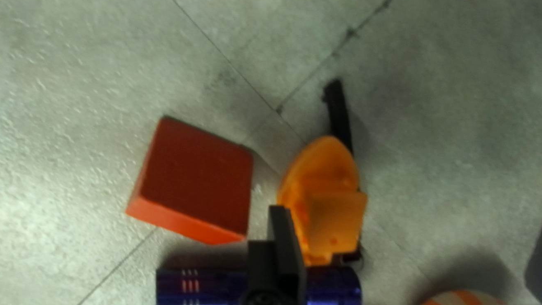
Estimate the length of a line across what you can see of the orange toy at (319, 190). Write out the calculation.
Actual span ≈ 4.1 cm
Endpoints: (301, 151), (348, 253)
Span in the image = sqrt((348 - 301)^2 + (253 - 151)^2) = 112 px
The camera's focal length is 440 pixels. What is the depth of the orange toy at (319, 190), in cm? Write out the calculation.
Distance from the camera = focal length * actual span / span in the image = 440 * 4.1 / 112 = 16.1 cm
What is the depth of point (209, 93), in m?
0.17
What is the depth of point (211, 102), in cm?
17.0
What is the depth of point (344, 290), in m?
0.19
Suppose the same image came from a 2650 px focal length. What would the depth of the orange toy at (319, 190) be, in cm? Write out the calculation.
Distance from the camera = focal length * actual span / span in the image = 2650 * 4.1 / 112 = 97.0 cm
